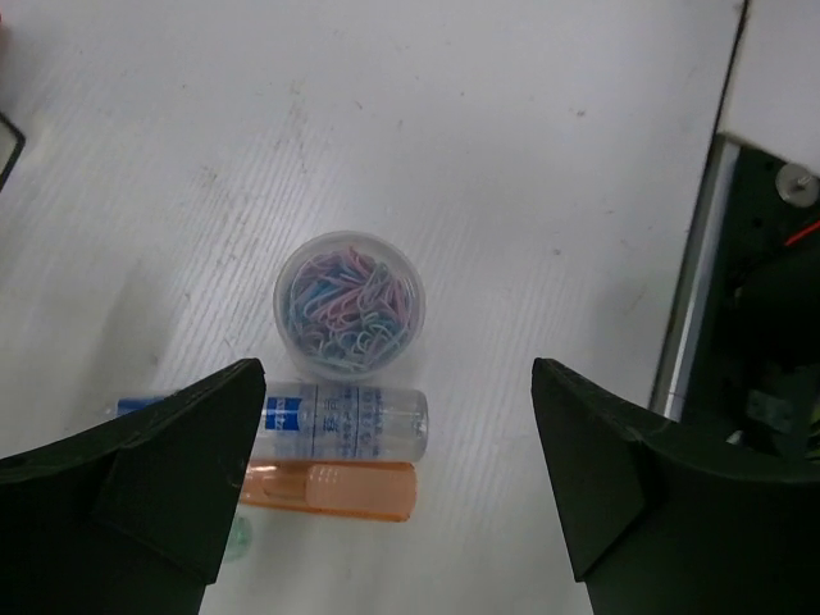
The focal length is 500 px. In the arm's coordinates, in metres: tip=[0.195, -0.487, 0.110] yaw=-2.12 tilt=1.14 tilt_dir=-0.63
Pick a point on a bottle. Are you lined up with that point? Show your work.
Bottle: at (377, 492)
Going straight down, the gripper lands at: (372, 391)
Gap right in the picture: about 0.005 m
Gap up in the picture: about -0.043 m
Picture right, in the arm's axes = (cos(yaw), sin(yaw)) = (cos(-2.12), sin(-2.12)) = (-0.522, -0.853)
Picture up, in the arm's axes = (-sin(yaw), cos(yaw)) = (0.853, -0.522)
Move = gap right * picture right + gap up * picture up = 0.005 * (-0.522, -0.853) + (-0.043) * (0.853, -0.522) = (-0.039, 0.018) m
Target = tip + move = (0.195, -0.487) + (-0.039, 0.018) = (0.156, -0.469) m
Distance to move = sqrt((-0.039)^2 + 0.018^2) = 0.043 m
Lined up (within 0.02 m)? 0.043 >= 0.02, so no
